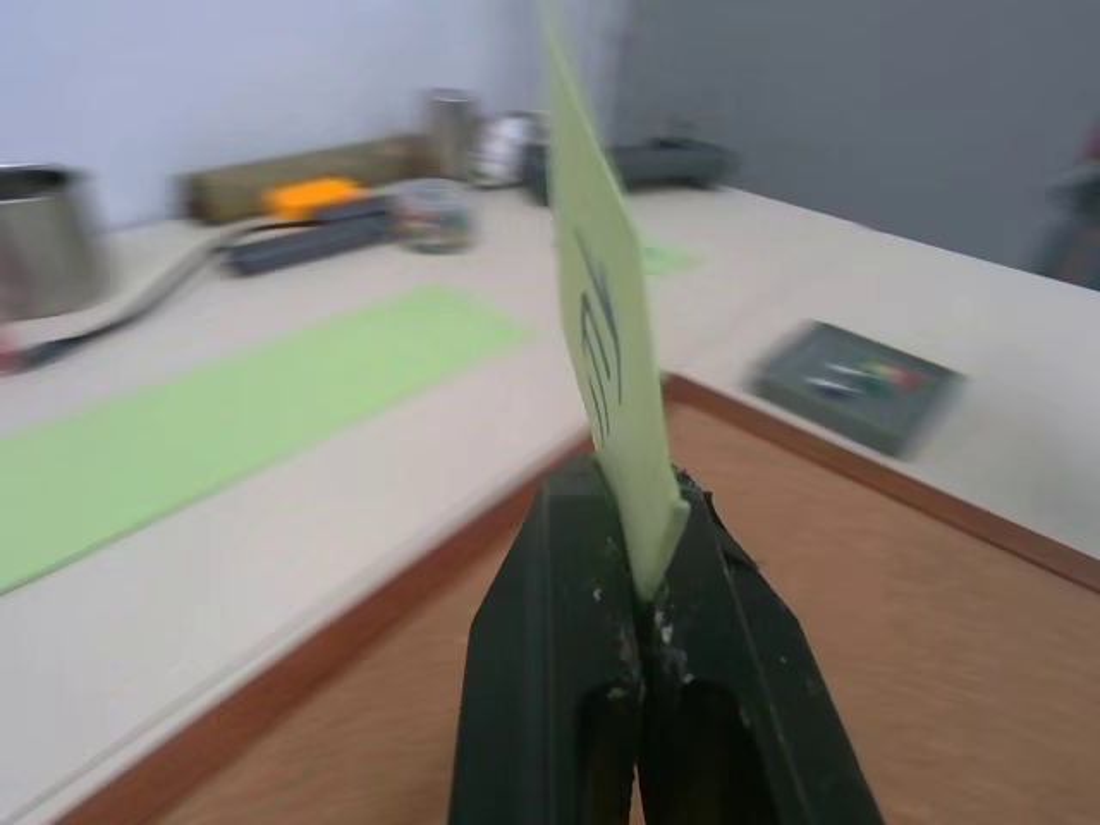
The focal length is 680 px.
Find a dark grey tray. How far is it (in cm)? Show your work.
Position in the image: (851, 382)
Edges: (778, 349), (931, 419)
Apparent size = sqrt((931 - 778)^2 + (419 - 349)^2) = 168 px
Physical size: about 8.9 cm
Distance from the camera = focal length * physical size / apparent size = 680 * 8.9 / 168 = 36.0 cm
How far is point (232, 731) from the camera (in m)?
0.19
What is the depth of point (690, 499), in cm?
7.3
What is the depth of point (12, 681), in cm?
20.4
